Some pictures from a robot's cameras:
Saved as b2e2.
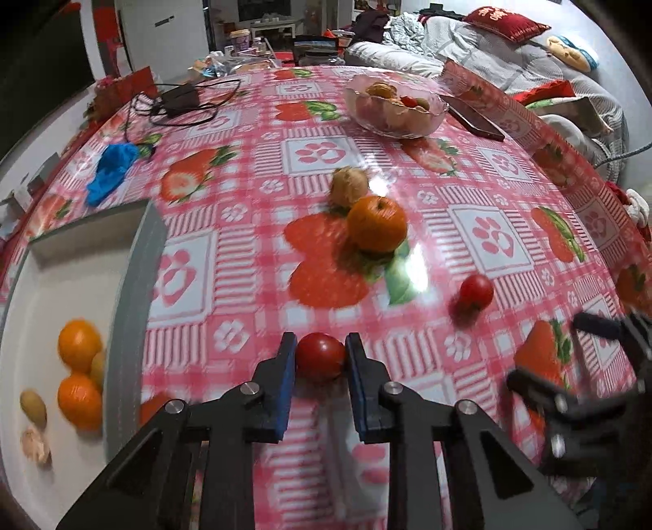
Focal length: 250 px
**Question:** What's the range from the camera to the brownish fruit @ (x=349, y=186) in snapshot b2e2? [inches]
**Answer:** Approx. 6.4 inches

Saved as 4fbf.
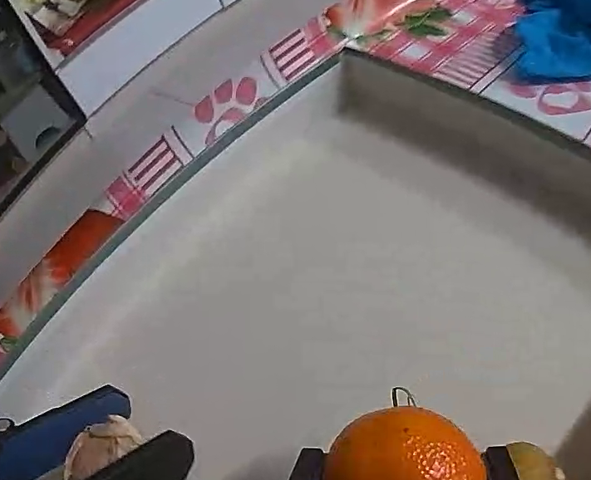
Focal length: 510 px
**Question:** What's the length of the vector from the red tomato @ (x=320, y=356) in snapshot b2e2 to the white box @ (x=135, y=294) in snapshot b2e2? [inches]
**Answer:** Approx. 4.5 inches

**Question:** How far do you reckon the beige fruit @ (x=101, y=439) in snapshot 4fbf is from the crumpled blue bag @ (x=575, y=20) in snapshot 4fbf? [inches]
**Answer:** Approx. 12.7 inches

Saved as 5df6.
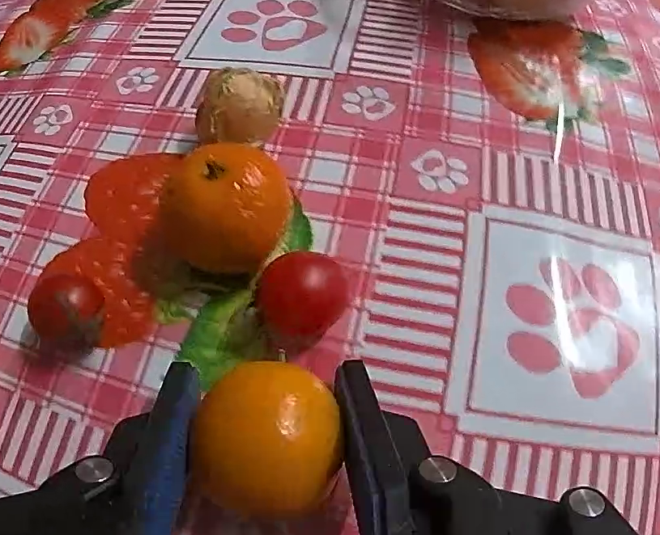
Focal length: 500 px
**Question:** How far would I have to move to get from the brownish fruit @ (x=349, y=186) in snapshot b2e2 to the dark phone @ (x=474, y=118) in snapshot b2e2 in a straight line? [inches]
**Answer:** Approx. 13.7 inches

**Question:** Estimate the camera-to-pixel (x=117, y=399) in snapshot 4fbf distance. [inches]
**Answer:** Approx. 6.7 inches

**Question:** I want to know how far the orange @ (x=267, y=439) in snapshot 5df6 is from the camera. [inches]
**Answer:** Approx. 3.7 inches

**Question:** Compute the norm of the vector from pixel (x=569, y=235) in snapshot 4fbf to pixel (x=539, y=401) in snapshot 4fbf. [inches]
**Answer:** Approx. 2.9 inches

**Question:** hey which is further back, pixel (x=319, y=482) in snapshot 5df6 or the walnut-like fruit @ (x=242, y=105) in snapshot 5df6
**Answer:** The walnut-like fruit @ (x=242, y=105) in snapshot 5df6

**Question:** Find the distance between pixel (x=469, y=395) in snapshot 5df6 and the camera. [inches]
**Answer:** Approx. 5.0 inches

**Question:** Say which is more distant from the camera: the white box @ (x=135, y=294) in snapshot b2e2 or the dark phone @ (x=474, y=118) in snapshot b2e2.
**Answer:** The dark phone

